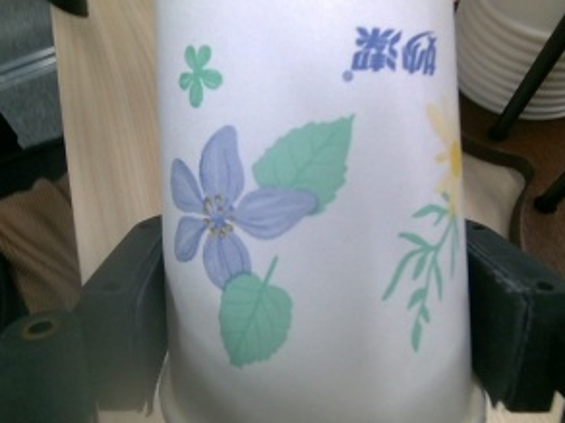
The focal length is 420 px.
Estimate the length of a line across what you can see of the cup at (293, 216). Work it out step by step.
Physical span ≈ 4.3 cm
Endpoints: (162, 217), (460, 215)
Span in the image = sqrt((460 - 162)^2 + (217 - 215)^2) = 298 px
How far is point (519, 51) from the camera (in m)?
0.161
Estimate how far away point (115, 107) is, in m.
0.240
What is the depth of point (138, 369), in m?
0.062
